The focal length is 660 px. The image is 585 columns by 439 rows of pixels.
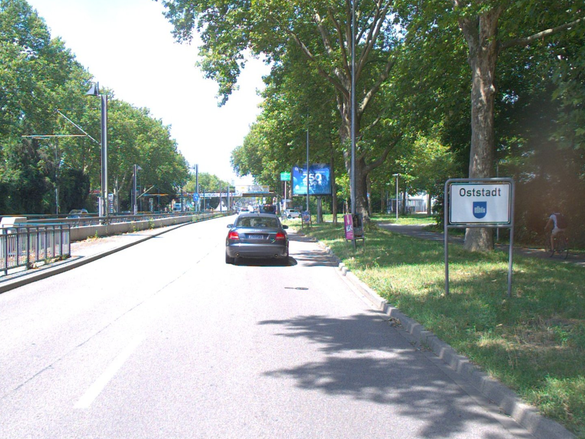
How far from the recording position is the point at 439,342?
24.8ft

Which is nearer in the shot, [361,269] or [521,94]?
[361,269]

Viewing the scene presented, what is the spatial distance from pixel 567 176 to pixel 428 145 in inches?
1380

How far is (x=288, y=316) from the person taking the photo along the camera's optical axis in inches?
391

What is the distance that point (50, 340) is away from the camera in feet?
25.6

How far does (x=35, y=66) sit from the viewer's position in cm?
5965

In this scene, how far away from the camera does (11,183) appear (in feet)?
249

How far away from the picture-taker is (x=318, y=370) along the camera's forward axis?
6503mm

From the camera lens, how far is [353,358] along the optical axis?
23.3 feet

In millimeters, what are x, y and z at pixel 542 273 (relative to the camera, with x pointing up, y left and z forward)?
(-1117, -5479, 14545)

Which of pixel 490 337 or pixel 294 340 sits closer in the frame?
pixel 490 337

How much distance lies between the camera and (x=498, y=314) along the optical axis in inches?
334

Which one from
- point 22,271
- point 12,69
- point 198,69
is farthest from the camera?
point 12,69

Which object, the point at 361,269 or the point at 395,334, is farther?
the point at 361,269

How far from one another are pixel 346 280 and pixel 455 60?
10.2 metres

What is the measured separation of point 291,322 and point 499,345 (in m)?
3.36

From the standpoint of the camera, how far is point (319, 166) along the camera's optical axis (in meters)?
59.1

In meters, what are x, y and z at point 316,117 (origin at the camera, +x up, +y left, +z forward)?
(7.10, -1.75, 47.92)

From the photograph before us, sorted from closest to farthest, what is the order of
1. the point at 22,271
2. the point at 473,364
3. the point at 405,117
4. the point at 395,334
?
the point at 473,364, the point at 395,334, the point at 22,271, the point at 405,117

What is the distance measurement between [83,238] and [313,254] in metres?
10.0

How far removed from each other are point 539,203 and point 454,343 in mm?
32138

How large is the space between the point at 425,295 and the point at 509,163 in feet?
120

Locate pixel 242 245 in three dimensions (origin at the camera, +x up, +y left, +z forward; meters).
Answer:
(-0.67, 1.36, 17.77)
